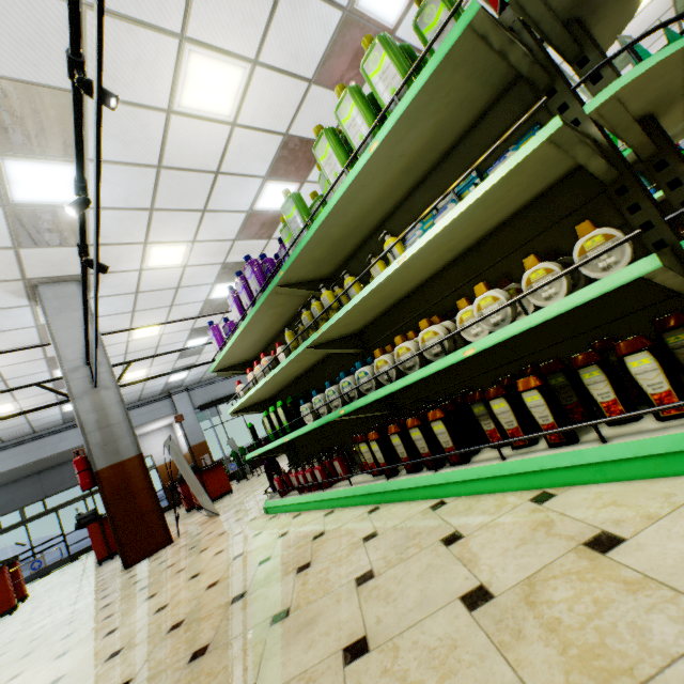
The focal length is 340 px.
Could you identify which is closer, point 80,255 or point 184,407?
point 80,255

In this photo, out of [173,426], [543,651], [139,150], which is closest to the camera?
[543,651]

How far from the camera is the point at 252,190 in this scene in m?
6.30

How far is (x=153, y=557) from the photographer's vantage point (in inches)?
201

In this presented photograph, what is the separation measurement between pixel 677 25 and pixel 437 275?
10.6 metres

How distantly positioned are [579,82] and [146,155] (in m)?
5.23

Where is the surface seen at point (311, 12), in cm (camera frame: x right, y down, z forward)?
(-36, -386, 401)

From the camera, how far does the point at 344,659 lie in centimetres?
113

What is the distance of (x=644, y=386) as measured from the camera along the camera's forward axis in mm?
1346

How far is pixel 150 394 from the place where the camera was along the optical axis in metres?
15.2

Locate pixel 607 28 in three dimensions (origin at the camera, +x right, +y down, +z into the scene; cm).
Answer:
(136, -161, 175)

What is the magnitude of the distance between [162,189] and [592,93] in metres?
5.63

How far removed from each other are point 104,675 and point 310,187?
23.4ft

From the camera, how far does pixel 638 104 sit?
1.34 m

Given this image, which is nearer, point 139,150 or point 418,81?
point 418,81

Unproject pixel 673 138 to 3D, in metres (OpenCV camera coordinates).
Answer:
(3.93, -2.41, 4.05)

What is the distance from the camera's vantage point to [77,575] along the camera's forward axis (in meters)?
7.75

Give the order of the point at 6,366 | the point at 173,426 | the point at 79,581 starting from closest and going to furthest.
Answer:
the point at 79,581, the point at 6,366, the point at 173,426

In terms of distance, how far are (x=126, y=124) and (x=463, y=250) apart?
4.52m

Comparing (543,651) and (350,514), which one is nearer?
(543,651)

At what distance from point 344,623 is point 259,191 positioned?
21.6 feet

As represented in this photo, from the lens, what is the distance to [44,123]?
3.83m

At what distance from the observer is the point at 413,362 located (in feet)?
6.86
